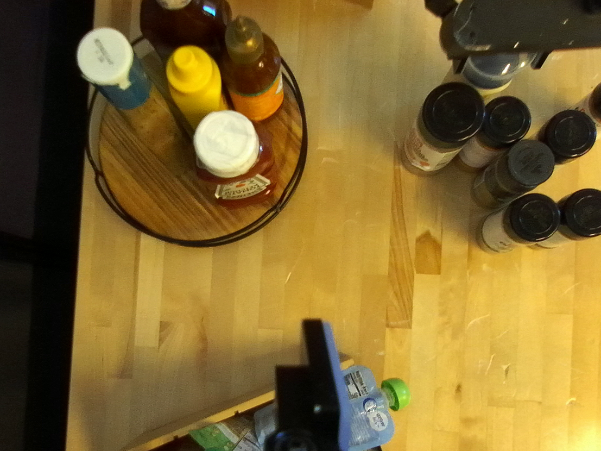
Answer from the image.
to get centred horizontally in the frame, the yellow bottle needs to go right.
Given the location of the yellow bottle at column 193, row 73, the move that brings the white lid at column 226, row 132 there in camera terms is 0.028 m to the left, 0.053 m up and 0.011 m forward.
